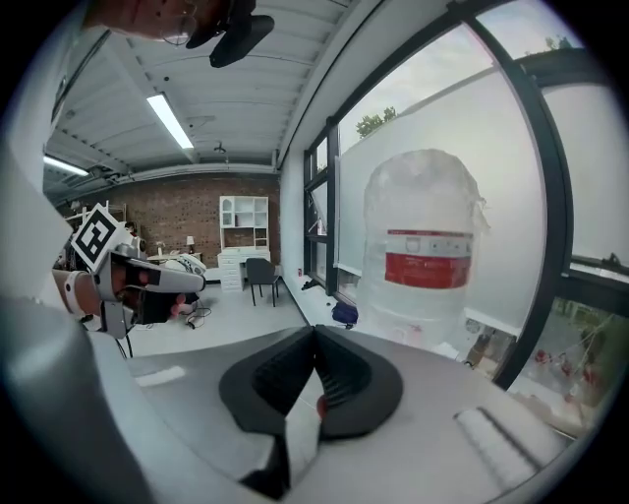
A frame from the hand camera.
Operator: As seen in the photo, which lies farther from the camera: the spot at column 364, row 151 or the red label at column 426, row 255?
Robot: The spot at column 364, row 151
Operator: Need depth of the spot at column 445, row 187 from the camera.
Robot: ~17.9 cm
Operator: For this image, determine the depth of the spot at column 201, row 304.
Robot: ~199.4 cm
